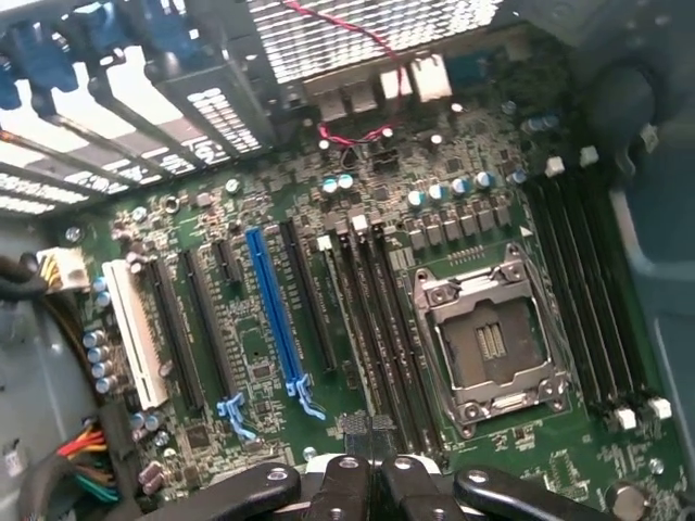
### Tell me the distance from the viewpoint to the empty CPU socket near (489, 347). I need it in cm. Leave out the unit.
25.3

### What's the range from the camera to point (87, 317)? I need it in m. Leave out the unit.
0.256

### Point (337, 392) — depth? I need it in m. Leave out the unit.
0.254

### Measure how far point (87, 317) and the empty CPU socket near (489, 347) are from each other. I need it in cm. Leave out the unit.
24.1

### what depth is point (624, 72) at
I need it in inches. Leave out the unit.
8.4

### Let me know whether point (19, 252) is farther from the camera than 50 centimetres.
Nope

